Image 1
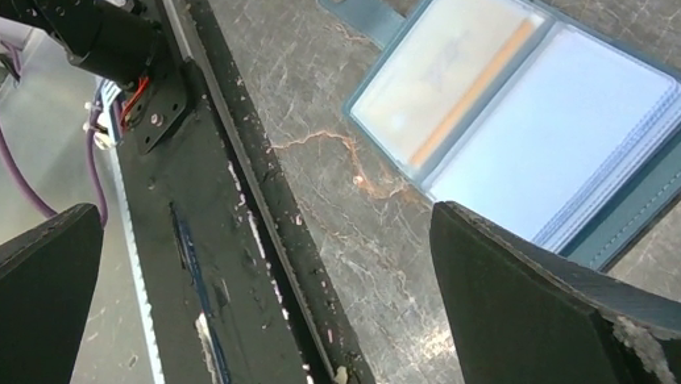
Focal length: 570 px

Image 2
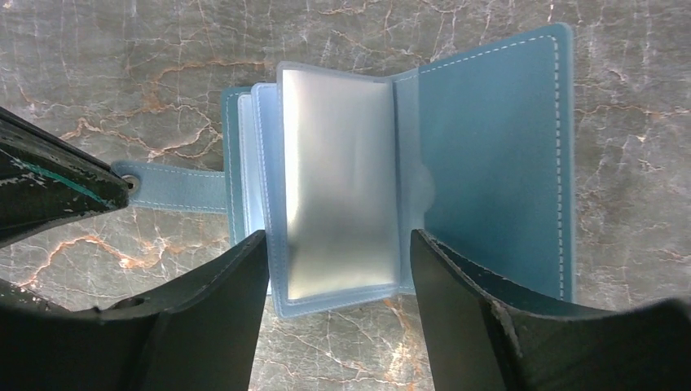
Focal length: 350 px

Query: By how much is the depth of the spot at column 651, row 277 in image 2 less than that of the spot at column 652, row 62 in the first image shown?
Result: 3.2 in
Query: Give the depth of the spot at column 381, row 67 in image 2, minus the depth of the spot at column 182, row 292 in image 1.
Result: -8.6 in
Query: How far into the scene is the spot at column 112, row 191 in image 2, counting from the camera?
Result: 5.9 in
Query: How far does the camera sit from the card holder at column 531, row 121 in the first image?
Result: 9.8 in
